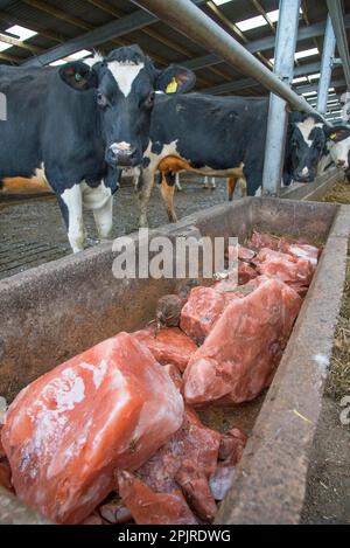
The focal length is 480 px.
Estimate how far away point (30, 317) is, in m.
1.724
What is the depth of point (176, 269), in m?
2.327
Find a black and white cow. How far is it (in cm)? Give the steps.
Location: (221, 143)
Edge pixels: (146, 150), (323, 136)
Size in the image = √((323 − 146)² + (150 − 136)²) = 178 px
Real size ≈ 170.0 cm
Distance from the camera = focal length × real size ÷ size in the image = 480 × 170.0 ÷ 178 = 458.4 cm
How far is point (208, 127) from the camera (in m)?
4.606
